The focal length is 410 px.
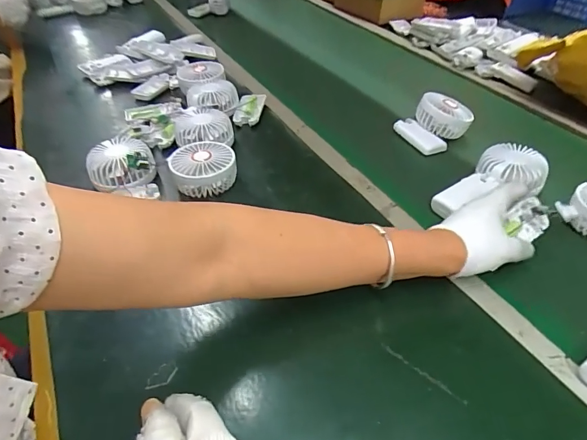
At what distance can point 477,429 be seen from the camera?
326mm

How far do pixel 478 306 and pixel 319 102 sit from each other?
0.63m

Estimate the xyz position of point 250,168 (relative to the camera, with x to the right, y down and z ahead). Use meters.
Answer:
(-0.064, -0.077, 0.611)

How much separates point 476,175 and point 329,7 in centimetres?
84.0

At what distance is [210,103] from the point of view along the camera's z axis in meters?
0.68

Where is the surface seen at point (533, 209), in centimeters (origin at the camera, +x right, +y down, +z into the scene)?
(27.4, -1.2, 46.8)

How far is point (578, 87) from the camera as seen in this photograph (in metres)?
0.71

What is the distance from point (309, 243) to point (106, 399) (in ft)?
0.74

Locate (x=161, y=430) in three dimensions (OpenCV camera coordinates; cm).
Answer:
(-8.6, 13.7, 26.7)

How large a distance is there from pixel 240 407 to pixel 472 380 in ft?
0.66

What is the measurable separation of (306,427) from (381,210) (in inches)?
11.66

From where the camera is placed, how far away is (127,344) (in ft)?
1.28

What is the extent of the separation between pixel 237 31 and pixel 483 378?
1004 mm

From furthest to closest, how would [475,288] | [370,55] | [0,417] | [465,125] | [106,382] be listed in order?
[370,55] > [465,125] > [475,288] > [106,382] > [0,417]

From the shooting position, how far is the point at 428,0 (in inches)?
48.36

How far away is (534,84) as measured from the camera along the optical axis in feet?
2.69

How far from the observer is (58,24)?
106.4cm

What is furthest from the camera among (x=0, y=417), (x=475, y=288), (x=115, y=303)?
(x=475, y=288)

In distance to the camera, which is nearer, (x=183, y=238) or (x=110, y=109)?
(x=183, y=238)

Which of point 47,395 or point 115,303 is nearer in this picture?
point 115,303

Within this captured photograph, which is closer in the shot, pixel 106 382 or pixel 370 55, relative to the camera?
pixel 106 382

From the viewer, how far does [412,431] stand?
326 millimetres

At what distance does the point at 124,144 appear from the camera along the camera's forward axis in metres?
0.57
